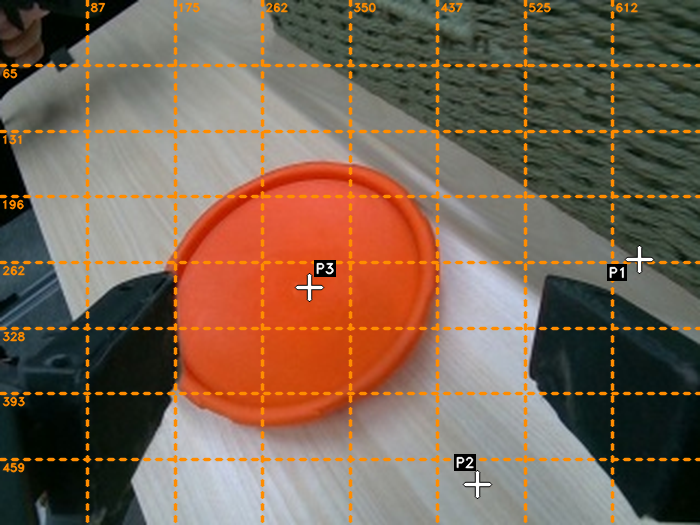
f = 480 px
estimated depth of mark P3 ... 24.6 centimeters.
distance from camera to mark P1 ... 21.8 centimeters.
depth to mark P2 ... 18.7 centimeters.
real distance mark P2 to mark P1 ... 12.0 centimeters.
